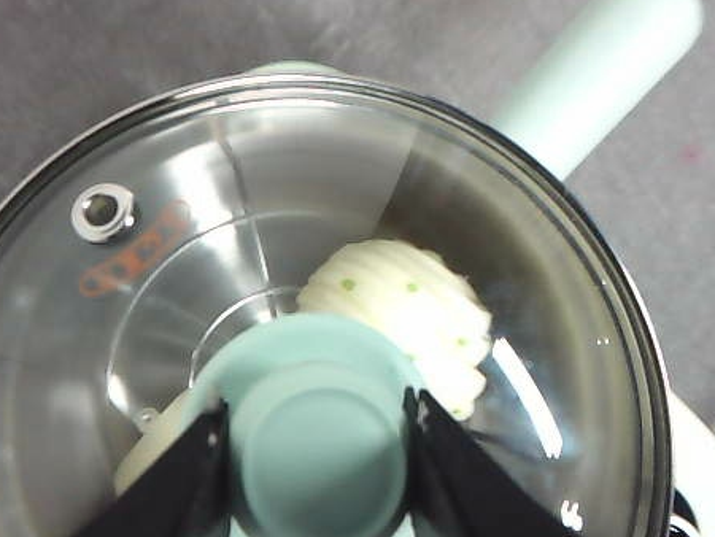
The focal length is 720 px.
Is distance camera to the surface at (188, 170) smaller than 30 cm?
yes
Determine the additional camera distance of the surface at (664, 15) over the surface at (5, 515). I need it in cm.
5.5 cm
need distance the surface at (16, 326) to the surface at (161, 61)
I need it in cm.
18.1 cm
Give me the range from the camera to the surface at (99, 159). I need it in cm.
16.2 cm
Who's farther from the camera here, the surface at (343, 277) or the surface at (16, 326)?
the surface at (343, 277)
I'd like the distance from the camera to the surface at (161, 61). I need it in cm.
30.7 cm
